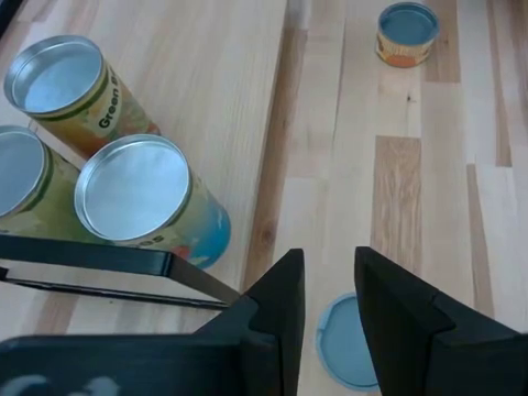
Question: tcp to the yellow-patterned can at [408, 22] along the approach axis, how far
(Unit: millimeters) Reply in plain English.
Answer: The forward offset of the yellow-patterned can at [408, 22] from the gripper's fingertips along the tool axis is 342 mm.

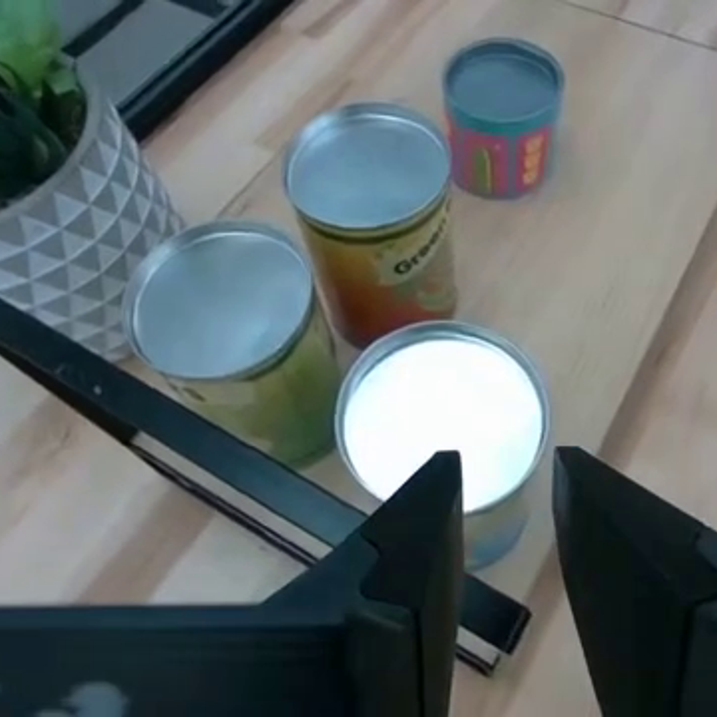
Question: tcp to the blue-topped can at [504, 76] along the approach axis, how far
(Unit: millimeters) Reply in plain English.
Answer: The forward offset of the blue-topped can at [504, 76] from the gripper's fingertips along the tool axis is 285 mm.

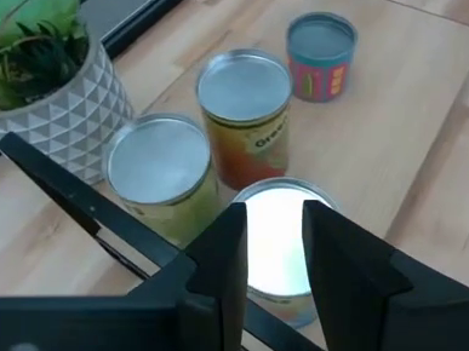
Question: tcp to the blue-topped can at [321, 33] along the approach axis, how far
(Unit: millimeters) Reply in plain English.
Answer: The forward offset of the blue-topped can at [321, 33] from the gripper's fingertips along the tool axis is 287 mm.

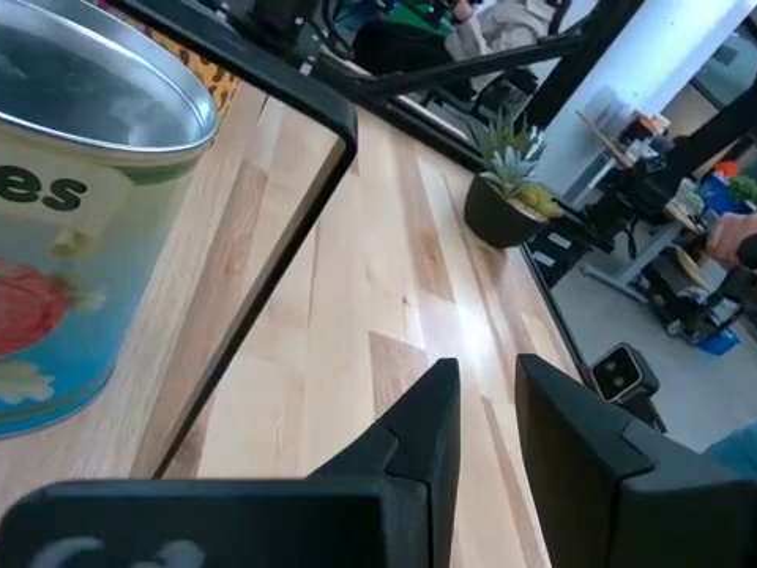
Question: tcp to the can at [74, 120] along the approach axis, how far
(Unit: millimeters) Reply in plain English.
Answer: The forward offset of the can at [74, 120] from the gripper's fingertips along the tool axis is 12 mm.

